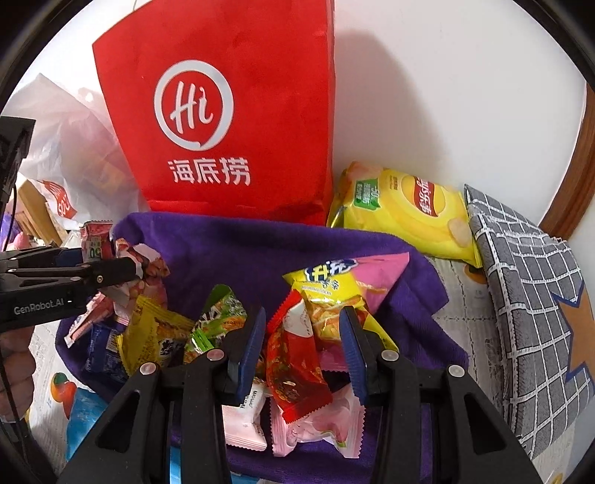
Checking: how far is the spot at pixel (203, 163) from the spot at pixel (497, 286)?
A: 0.530 m B: 0.297 m
Answer: B: 0.297 m
Need the camera-distance difference: the spot at pixel (351, 115) minus the spot at pixel (497, 286).
A: 0.061 m B: 0.086 m C: 0.044 m
Answer: B: 0.086 m
I want to know how far the spot at pixel (203, 163) is from the camera.
A: 0.182 m B: 0.388 m C: 0.040 m D: 0.086 m
Answer: A: 0.182 m
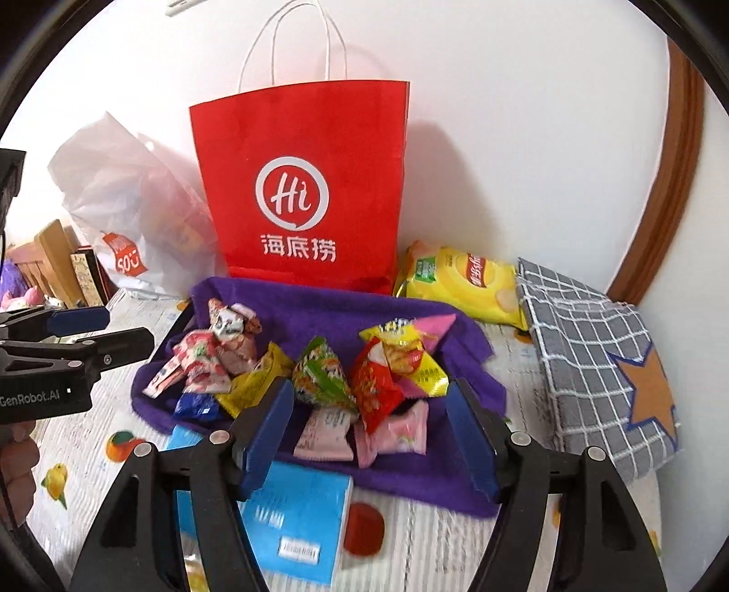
Checking: how far is the spot at pixel (412, 239) from the spot at pixel (597, 329)?
A: 0.328 m B: 0.099 m C: 0.147 m D: 0.220 m
Answer: A: 0.328 m
Need the camera-distance difference: the spot at pixel (600, 240) minus the spot at pixel (509, 461).
A: 0.292 m B: 0.166 m
Answer: A: 0.292 m
I want to know how far the spot at pixel (383, 109) is from the camera.
A: 0.639 m B: 0.189 m C: 0.103 m D: 0.348 m
Answer: B: 0.189 m
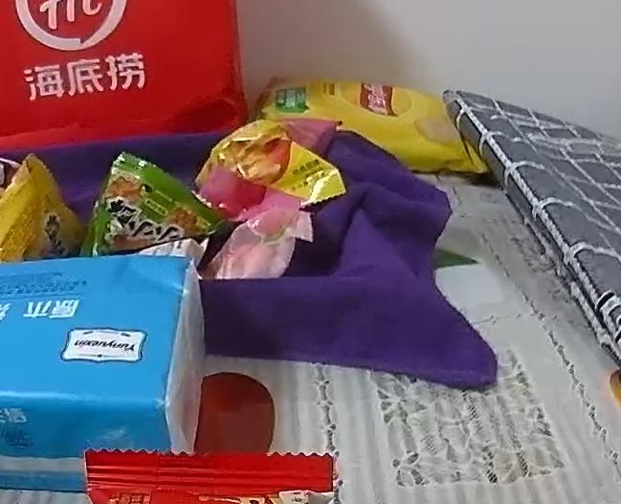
Checking: how far is the spot at pixel (153, 479) from the spot at pixel (125, 495)?
Answer: 0.007 m
Need the camera-distance difference: the spot at pixel (400, 196) minus the spot at pixel (125, 495).
A: 0.216 m B: 0.020 m C: 0.045 m D: 0.098 m
Answer: A: 0.216 m
I want to know how far the spot at pixel (153, 479) is from the camera.
A: 0.110 m B: 0.226 m
Answer: A: 0.110 m
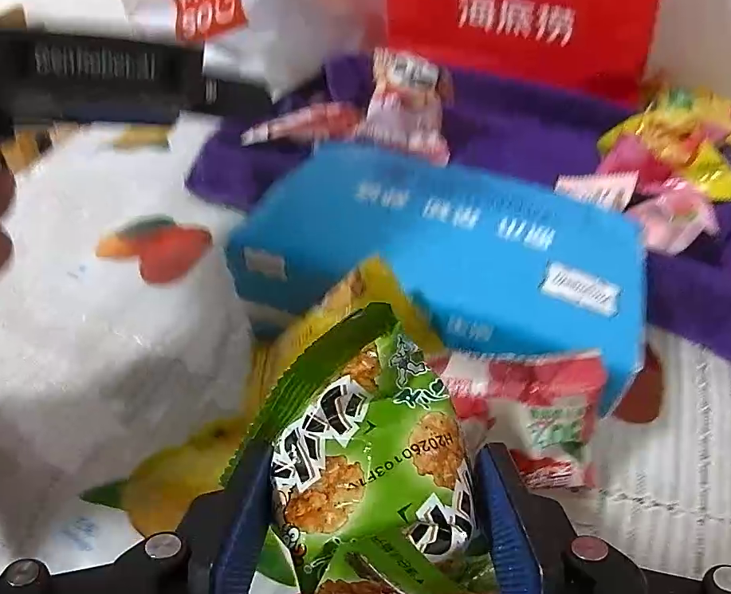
Checking: how far is the spot at pixel (711, 396) from the spot at pixel (132, 45)?
A: 0.779 m B: 0.449 m C: 1.349 m D: 0.259 m
Answer: D: 0.259 m
Need the camera-distance difference: the spot at pixel (532, 457) minus the spot at pixel (290, 391).
Answer: 0.021 m
I want to know how far the spot at pixel (517, 426) is from the camera.
A: 0.519 m B: 0.267 m C: 0.137 m D: 1.009 m
Answer: C: 0.137 m
